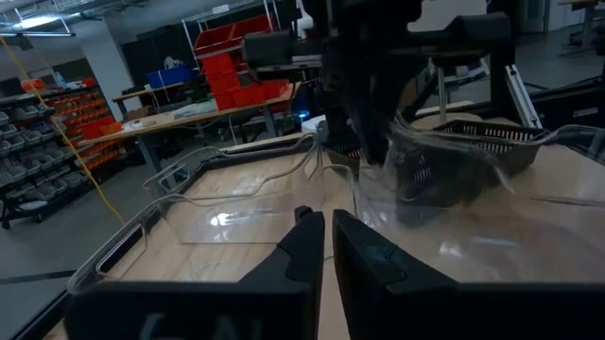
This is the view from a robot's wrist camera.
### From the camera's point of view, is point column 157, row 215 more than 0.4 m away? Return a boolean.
true

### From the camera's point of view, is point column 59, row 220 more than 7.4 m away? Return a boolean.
false

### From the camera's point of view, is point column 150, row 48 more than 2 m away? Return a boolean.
true

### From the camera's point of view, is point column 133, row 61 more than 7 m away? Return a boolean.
false

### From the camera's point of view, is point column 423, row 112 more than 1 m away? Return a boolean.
false

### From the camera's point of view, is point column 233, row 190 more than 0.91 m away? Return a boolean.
false

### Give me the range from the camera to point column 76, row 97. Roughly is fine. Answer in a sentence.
Seen from the camera, point column 76, row 97 lies at a depth of 3.8 m.

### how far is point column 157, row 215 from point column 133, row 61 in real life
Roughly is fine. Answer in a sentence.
The distance from point column 133, row 61 to point column 157, row 215 is 4.6 m.

